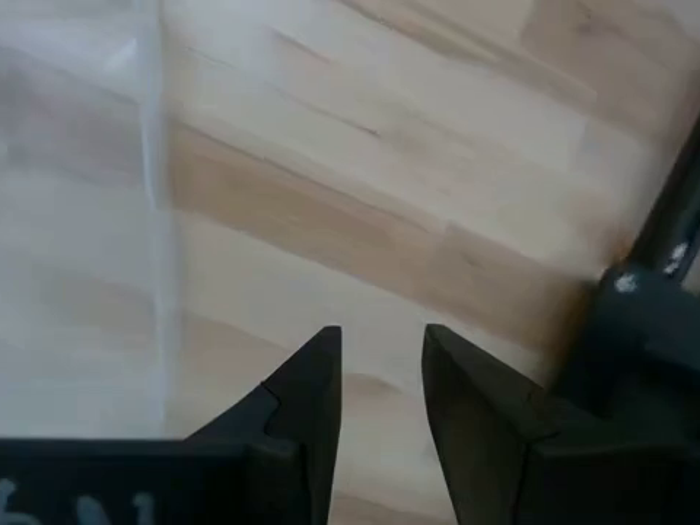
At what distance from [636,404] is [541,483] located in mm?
203

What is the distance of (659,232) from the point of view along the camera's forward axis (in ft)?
0.804

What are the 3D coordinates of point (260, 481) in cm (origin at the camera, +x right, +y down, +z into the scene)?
(-0.8, 2.0, 4.2)

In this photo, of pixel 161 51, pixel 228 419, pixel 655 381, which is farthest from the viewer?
pixel 655 381

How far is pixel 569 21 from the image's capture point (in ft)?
0.749

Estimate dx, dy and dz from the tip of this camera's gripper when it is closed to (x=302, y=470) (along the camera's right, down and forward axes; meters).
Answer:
(-0.014, 0.007, -0.049)

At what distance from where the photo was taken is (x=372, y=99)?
219mm

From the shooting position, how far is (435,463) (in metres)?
0.259

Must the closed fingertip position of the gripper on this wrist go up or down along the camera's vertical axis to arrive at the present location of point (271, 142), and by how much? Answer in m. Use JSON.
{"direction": "up", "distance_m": 0.074}

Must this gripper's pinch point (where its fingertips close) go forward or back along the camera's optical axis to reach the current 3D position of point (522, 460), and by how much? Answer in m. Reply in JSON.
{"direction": "back", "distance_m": 0.051}

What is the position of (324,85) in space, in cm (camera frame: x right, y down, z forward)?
(-1.2, -8.0, 21.4)

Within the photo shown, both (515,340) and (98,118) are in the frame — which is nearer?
(98,118)

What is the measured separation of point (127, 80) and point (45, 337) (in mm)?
122

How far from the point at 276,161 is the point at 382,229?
6.0 centimetres

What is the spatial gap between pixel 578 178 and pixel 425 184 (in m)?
0.081

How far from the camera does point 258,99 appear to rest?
8.27 inches

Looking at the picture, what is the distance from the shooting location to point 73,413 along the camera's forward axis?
0.220 meters

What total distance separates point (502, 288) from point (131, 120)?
0.637ft

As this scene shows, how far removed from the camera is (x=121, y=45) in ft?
0.646

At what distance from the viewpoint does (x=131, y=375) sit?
222 mm

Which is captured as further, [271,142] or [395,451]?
[395,451]

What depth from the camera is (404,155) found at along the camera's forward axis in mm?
226

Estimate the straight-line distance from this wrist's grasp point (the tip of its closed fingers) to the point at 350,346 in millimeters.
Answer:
131

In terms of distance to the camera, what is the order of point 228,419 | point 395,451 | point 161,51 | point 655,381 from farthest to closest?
point 395,451
point 655,381
point 161,51
point 228,419

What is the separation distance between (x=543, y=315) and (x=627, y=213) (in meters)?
0.070

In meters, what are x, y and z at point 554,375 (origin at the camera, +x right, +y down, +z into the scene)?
(0.112, 0.062, 0.260)

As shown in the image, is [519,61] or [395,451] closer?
[519,61]
